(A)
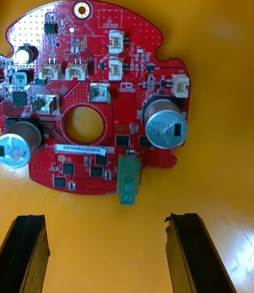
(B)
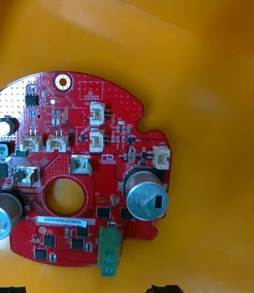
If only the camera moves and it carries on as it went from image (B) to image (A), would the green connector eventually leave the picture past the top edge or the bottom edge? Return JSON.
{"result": "the top edge"}
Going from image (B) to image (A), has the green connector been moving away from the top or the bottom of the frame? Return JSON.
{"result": "the bottom"}
